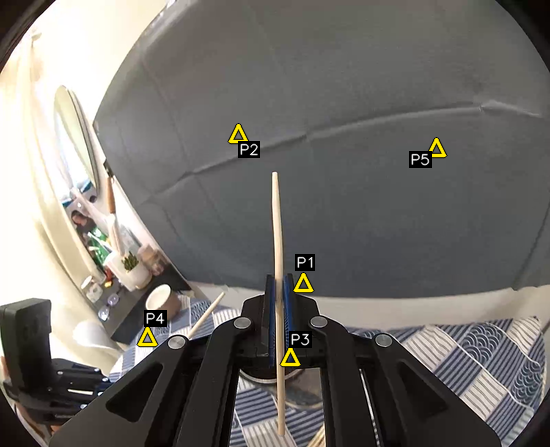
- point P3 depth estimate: 6.6 centimetres
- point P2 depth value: 25.6 centimetres
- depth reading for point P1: 40.1 centimetres
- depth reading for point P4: 48.8 centimetres
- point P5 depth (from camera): 16.2 centimetres
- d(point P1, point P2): 29.0 centimetres
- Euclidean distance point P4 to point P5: 75.6 centimetres
